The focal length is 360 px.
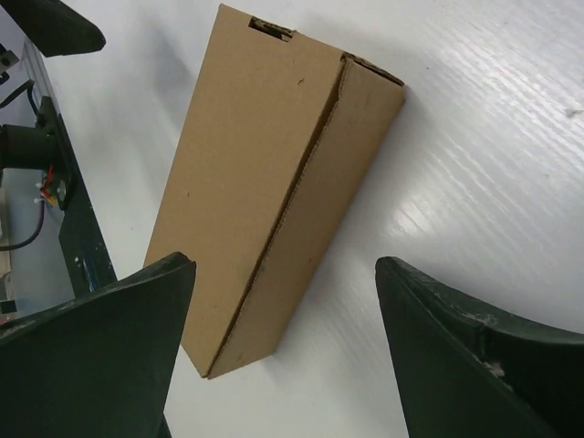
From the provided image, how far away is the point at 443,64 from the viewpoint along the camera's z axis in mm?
155

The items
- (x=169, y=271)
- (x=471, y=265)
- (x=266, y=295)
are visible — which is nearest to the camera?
(x=169, y=271)

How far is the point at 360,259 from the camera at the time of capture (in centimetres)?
18.8

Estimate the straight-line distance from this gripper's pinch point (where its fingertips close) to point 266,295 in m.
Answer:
0.047

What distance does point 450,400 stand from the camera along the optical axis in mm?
80

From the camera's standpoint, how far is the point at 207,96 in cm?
19.0

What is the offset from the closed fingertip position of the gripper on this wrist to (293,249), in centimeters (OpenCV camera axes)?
(0.4, -0.2, 3.1)

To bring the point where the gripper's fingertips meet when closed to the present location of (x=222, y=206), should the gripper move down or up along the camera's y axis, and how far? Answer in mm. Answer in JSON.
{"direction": "up", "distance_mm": 24}

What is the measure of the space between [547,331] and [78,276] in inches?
21.35

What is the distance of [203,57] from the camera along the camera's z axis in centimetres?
27.9

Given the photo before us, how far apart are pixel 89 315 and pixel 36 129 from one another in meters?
0.565

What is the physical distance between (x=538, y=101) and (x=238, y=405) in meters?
0.273

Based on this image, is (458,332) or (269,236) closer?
(458,332)

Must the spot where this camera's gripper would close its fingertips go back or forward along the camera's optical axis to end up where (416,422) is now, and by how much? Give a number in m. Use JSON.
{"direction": "back", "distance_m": 0.047}

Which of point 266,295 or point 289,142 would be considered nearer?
point 289,142

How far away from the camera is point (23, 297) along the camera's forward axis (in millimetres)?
730

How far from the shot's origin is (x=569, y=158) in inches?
4.95

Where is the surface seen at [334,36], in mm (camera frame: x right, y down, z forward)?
(25, -101, 197)

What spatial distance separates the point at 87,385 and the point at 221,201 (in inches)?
4.85

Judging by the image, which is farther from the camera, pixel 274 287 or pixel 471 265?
pixel 274 287

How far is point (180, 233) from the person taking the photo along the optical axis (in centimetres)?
21.5

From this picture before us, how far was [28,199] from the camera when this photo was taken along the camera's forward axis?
651mm

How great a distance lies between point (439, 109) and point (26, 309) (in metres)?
0.860

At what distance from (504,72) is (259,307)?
156 mm

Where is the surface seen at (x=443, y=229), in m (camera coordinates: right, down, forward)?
(0.068, 0.006, 0.157)

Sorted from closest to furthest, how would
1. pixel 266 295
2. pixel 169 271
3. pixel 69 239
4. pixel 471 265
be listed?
pixel 169 271 → pixel 471 265 → pixel 266 295 → pixel 69 239

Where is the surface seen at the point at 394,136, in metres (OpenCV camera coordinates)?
(0.050, -0.039, 0.171)
